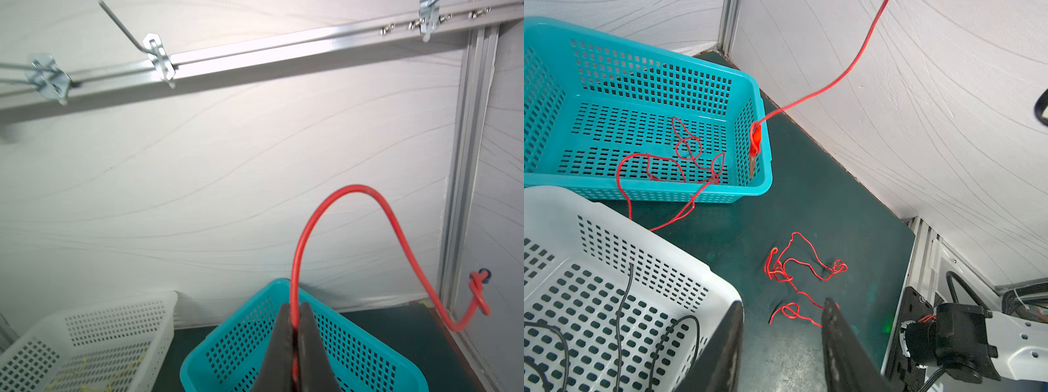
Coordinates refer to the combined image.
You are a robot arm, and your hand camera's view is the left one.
Query: Depth reading at the corner post at [460, 169]? [centimeters] Digits only.
Result: 39.4
Query: Depth reading at the spot at pixel [475, 183]? [centimeters] Digits only.
Result: 39.0
Query: Depth reading at the spot at pixel [401, 105]? [centimeters] Digits only.
Result: 38.5
Query: Depth reading at the spot at pixel [154, 287]? [centimeters] Digits only.
Result: 62.7
Query: Depth reading at the spot at pixel [351, 32]? [centimeters] Digits only.
Result: 30.7
Query: Depth reading at the spot at pixel [135, 169]? [centimeters] Digits only.
Result: 49.6
